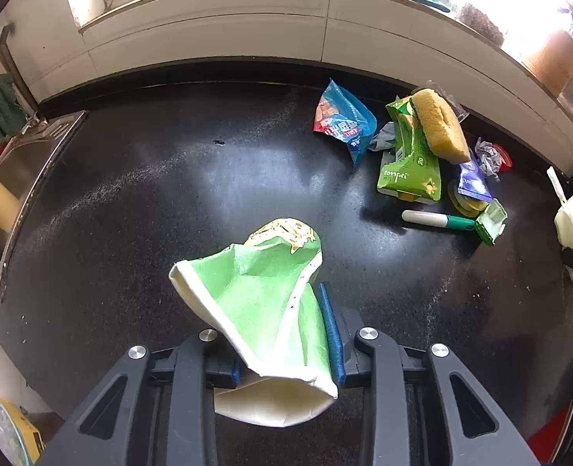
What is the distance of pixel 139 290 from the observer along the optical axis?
18.1 centimetres

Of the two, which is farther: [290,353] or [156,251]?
[156,251]

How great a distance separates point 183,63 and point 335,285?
1.274 ft

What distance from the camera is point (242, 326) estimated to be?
76 mm

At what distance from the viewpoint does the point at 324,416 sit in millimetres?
146

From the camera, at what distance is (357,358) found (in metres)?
0.071

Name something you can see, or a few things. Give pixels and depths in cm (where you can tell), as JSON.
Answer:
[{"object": "black counter", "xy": [129, 211], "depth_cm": 21.4}, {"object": "sink", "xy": [20, 165]}, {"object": "crumpled green snack bag", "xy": [261, 297], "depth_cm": 9.3}]

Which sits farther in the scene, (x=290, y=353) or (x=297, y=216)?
(x=297, y=216)

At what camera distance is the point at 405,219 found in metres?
0.217

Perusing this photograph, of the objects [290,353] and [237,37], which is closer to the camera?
[290,353]

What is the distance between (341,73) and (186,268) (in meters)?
0.339

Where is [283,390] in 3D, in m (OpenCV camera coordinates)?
(-0.001, 0.061, 0.078)

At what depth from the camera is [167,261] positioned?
194 millimetres

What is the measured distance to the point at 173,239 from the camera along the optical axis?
0.668 ft

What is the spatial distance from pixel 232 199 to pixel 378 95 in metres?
0.271

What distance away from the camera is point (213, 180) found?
0.233m

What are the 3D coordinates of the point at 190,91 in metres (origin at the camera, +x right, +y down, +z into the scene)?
(-0.151, -0.222, 0.307)

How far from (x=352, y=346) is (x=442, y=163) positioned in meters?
0.288
